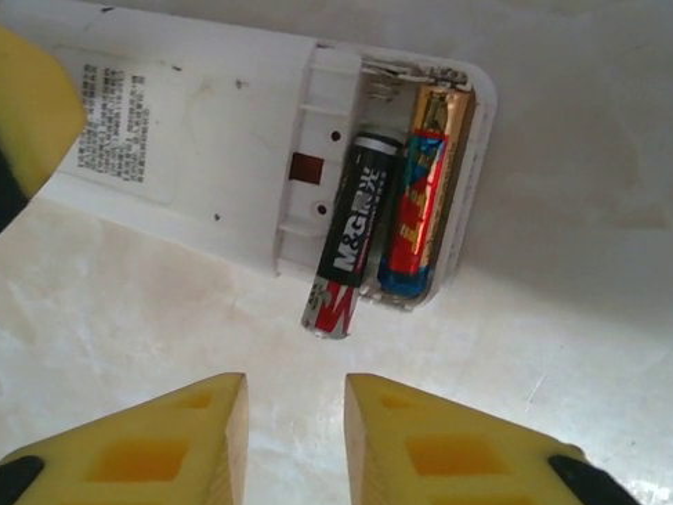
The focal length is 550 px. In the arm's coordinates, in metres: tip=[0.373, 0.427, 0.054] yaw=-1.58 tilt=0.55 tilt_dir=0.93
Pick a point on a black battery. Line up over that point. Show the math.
Black battery: at (348, 230)
Where the gripper would land: (370, 322)
Gap right in the image ≈ 0.001 m
Gap up in the image ≈ 0.026 m
Image right, in the arm's axes = (cos(yaw), sin(yaw)) = (cos(-1.58), sin(-1.58)) = (-0.009, -1.000)
Image up, in the arm's axes = (-sin(yaw), cos(yaw)) = (1.000, -0.009)
Move = gap right · image right + gap up · image up = 0.001 · (-0.009, -1.000) + 0.026 · (1.000, -0.009) = (0.026, -0.001) m
New position = tip + move = (0.373, 0.427) + (0.026, -0.001) = (0.399, 0.426) m
Length of the move = √(0.026² + (-0.001)²) = 0.026 m
Already lined up (within 0.02 m)? 0.026 ≥ 0.02, so no
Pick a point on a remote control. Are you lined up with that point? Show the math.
Remote control: at (196, 147)
Where the gripper would land: (370, 322)
Gap right in the image ≈ -0.034 m
Gap up in the image ≈ 0.042 m
Image right, in the arm's axes = (cos(yaw), sin(yaw)) = (cos(-1.58), sin(-1.58)) = (-0.009, -1.000)
Image up, in the arm's axes = (-sin(yaw), cos(yaw)) = (1.000, -0.009)
Move = gap right · image right + gap up · image up = -0.034 · (-0.009, -1.000) + 0.042 · (1.000, -0.009) = (0.042, 0.034) m
New position = tip + move = (0.373, 0.427) + (0.042, 0.034) = (0.415, 0.461) m
Length of the move = √(0.042² + 0.034²) = 0.054 m
Lined up (within 0.02 m)? 0.054 ≥ 0.02, so no
